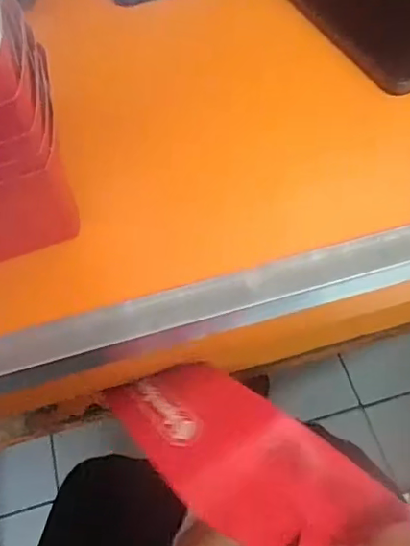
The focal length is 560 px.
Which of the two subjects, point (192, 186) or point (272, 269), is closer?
point (272, 269)

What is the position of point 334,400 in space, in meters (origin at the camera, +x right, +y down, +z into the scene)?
(0.257, 0.253, 1.104)

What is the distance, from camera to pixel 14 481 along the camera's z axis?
3.494ft

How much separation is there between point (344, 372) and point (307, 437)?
2.905 feet

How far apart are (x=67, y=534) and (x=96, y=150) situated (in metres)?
0.399

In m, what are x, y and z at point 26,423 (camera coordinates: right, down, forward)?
(-0.246, 0.208, 0.776)

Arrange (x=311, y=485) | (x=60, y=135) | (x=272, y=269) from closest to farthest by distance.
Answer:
(x=311, y=485) < (x=272, y=269) < (x=60, y=135)

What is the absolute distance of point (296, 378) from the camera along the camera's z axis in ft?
3.708

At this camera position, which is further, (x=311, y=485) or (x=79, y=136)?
(x=79, y=136)

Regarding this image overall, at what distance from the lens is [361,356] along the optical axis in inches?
43.23

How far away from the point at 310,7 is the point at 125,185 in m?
0.195

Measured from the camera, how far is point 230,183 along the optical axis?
416 mm

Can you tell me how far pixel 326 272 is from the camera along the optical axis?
11.53 inches

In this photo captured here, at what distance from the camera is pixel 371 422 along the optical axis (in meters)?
1.071

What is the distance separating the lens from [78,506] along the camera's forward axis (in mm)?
588

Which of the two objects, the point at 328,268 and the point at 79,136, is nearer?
the point at 328,268

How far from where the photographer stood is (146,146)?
0.408m

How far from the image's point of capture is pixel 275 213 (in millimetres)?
412

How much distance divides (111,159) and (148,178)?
29mm

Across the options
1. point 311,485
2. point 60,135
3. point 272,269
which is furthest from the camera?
point 60,135

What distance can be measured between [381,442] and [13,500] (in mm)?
703

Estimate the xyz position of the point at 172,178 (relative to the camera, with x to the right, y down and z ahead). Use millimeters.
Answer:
(-24, -70, 414)

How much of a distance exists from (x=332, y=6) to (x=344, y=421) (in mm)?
848
